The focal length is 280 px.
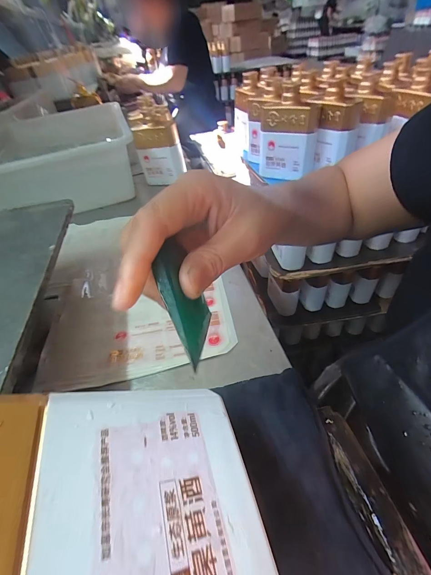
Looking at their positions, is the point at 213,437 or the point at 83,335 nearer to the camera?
the point at 213,437

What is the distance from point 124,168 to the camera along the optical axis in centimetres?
65.8

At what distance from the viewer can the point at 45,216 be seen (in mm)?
409

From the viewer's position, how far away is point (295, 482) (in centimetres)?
16.5

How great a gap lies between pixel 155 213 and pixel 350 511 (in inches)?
7.97

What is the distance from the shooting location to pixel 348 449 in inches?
7.23

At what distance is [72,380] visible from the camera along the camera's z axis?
339mm

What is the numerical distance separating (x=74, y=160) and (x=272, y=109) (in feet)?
1.39

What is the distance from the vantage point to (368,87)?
53.0 cm

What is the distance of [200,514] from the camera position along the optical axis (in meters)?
0.12

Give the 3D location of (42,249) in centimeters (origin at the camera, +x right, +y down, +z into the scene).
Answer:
(-21.5, -4.7, 34.5)

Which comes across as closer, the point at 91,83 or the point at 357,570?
the point at 357,570

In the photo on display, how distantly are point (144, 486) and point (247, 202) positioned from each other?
0.15m

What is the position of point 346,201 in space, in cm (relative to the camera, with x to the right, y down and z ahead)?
(13.9, -9.2, 29.6)

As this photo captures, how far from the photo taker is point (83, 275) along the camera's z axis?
48.8 centimetres

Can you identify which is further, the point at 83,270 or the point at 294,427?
the point at 83,270

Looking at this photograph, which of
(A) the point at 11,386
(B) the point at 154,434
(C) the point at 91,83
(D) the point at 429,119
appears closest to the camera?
(B) the point at 154,434

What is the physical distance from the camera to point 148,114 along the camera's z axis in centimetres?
65.1

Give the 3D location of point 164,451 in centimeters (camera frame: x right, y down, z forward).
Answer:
(-2.3, 7.6, 12.8)

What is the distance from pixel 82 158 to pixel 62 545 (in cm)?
66.4

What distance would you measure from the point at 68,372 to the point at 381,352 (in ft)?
1.13

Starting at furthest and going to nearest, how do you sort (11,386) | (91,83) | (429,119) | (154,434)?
(91,83), (429,119), (11,386), (154,434)

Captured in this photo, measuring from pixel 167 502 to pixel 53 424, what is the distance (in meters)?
0.06
